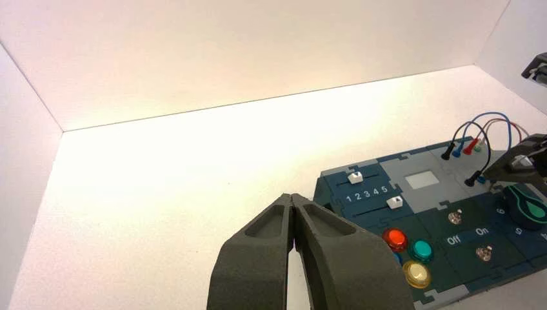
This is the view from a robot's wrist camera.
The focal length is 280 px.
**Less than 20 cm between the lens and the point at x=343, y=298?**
yes

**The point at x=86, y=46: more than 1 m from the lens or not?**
no

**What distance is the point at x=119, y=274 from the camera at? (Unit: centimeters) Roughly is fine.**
42

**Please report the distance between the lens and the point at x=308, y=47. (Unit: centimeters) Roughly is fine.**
64

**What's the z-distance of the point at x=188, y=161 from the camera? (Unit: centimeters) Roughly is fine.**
57

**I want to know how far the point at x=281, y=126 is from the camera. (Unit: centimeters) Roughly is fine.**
64

